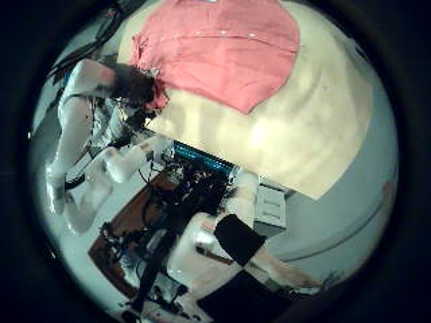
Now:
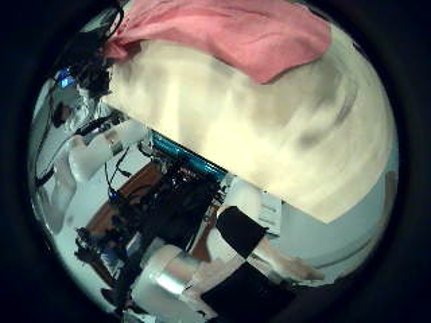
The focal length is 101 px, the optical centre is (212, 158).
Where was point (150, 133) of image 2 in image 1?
[172, 144]
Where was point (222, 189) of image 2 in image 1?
[230, 180]
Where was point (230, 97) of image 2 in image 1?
[231, 121]
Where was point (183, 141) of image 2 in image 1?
[203, 148]
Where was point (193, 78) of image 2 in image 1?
[209, 110]
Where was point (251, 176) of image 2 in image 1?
[248, 165]
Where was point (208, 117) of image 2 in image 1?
[219, 132]
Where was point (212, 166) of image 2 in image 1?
[221, 164]
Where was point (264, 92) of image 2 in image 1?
[248, 117]
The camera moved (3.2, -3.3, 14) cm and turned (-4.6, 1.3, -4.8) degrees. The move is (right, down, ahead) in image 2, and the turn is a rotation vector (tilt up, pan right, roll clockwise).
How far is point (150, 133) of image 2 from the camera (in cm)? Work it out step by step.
Match in image 1: (172, 144)
Lens distortion: too large to triangulate
Estimated depth ≈ 35.1 cm
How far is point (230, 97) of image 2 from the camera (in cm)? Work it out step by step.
Match in image 1: (231, 121)
Lens distortion: too large to triangulate
Estimated depth ≈ 14.5 cm
